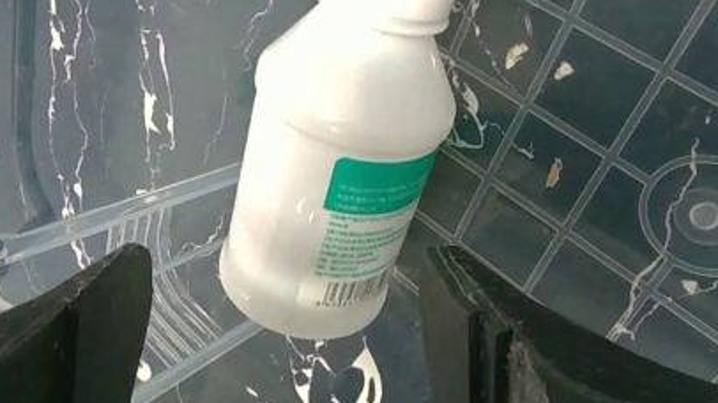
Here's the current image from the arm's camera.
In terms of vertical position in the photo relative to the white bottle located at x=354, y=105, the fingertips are further down.
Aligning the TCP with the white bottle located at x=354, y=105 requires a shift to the right.
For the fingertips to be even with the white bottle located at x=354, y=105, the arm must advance 2cm.
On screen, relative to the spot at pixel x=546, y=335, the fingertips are higher.
